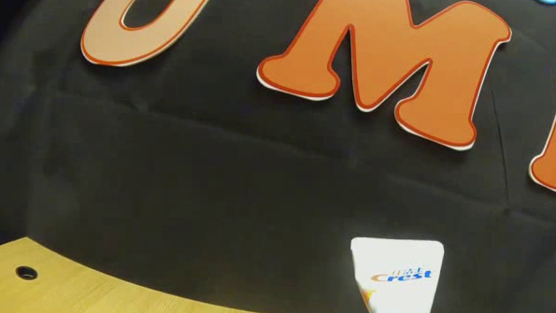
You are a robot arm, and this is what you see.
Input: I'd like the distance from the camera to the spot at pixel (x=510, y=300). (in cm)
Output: Along the camera's viewing axis, the spot at pixel (x=510, y=300) is 45.3 centimeters out.
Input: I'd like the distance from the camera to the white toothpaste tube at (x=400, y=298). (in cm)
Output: Along the camera's viewing axis, the white toothpaste tube at (x=400, y=298) is 10.8 centimeters out.
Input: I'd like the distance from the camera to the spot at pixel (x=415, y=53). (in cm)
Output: Along the camera's viewing axis, the spot at pixel (x=415, y=53) is 43.0 centimeters out.
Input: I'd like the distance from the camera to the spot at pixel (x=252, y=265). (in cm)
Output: Along the camera's viewing axis, the spot at pixel (x=252, y=265) is 47.4 centimeters out.
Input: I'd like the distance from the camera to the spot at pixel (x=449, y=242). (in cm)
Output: Along the camera's viewing axis, the spot at pixel (x=449, y=242) is 45.9 centimeters out.
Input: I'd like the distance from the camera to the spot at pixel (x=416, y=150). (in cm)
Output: Along the camera's viewing axis, the spot at pixel (x=416, y=150) is 44.9 centimeters out.
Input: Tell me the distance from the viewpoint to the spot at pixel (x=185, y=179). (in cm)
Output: The distance from the camera to the spot at pixel (x=185, y=179) is 46.2 centimeters.
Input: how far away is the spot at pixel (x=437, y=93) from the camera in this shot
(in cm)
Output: From the look of it, the spot at pixel (x=437, y=93) is 43.3 centimeters from the camera.
